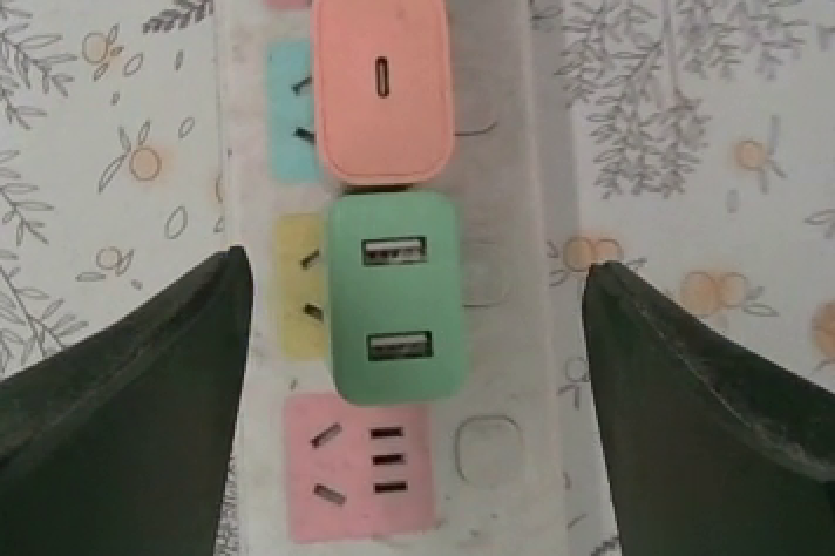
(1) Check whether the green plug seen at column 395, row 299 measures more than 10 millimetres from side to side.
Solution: yes
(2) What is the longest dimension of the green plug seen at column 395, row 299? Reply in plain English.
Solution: Roughly 39 millimetres.
